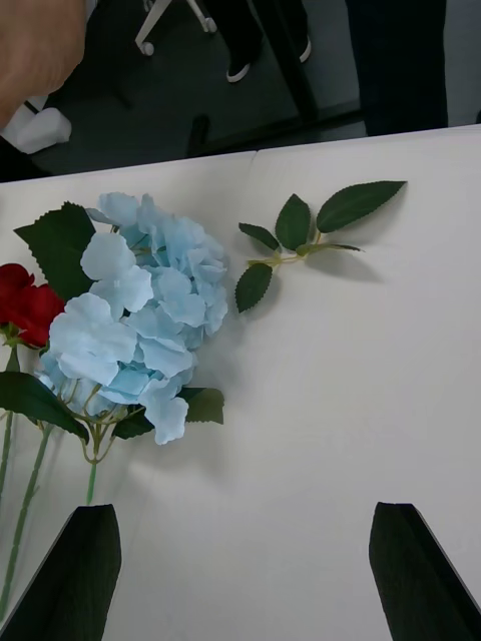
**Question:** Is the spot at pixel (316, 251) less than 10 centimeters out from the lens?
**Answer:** No

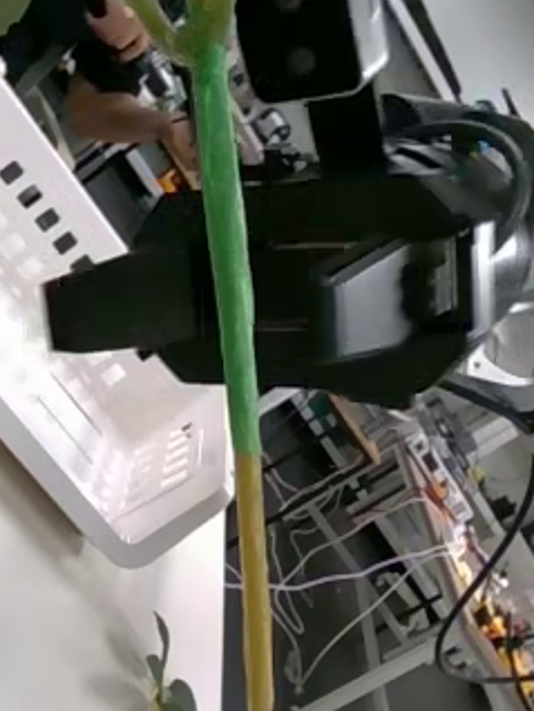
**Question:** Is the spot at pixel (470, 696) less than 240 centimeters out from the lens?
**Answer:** No

